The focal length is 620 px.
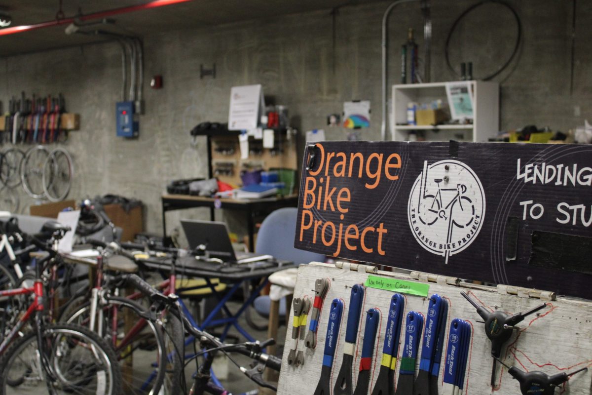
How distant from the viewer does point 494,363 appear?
4.09ft

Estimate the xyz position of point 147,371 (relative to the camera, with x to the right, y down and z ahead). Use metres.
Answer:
(-0.95, 1.11, 3.96)

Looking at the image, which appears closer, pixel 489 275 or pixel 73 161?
pixel 489 275

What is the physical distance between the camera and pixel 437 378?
4.32 feet

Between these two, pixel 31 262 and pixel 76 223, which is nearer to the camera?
pixel 76 223

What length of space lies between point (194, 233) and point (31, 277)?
1135mm

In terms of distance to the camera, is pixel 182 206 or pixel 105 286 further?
pixel 182 206

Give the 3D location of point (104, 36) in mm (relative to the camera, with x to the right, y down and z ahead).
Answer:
(-2407, -2017, 7773)

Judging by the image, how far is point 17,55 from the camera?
9.44 meters

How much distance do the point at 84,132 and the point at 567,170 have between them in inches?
320

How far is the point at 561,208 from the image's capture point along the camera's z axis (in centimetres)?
126

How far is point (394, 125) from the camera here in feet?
17.1

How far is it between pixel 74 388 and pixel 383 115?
3.61m

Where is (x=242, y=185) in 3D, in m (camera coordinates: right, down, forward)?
(-0.56, -0.12, 6.48)

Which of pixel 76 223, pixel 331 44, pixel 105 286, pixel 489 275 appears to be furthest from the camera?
pixel 331 44

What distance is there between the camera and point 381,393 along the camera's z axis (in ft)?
4.51

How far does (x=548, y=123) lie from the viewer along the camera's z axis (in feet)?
15.5

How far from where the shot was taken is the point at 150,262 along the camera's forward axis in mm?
3484

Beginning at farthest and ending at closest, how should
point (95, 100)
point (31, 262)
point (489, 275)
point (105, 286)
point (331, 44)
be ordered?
1. point (95, 100)
2. point (331, 44)
3. point (31, 262)
4. point (105, 286)
5. point (489, 275)

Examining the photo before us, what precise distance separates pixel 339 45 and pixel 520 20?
5.70 ft

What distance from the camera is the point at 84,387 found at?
2.95m

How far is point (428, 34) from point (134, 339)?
3517mm

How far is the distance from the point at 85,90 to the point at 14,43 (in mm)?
1100
